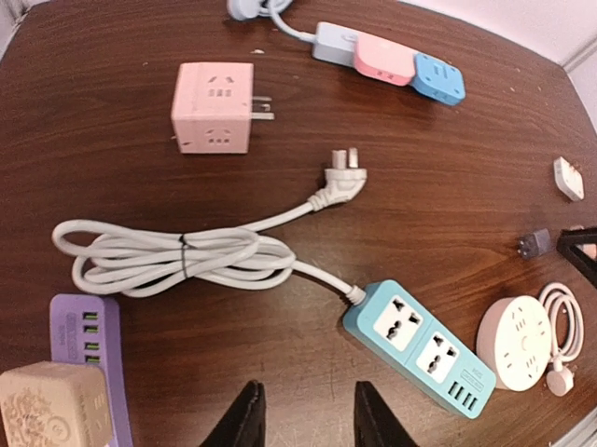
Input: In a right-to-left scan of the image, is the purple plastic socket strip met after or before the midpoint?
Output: after
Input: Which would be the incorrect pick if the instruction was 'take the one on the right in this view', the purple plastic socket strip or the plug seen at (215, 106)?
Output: the purple plastic socket strip
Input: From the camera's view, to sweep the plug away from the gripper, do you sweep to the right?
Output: no
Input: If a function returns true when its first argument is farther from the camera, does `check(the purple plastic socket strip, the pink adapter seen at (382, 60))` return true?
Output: no
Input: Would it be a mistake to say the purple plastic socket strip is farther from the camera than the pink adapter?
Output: yes
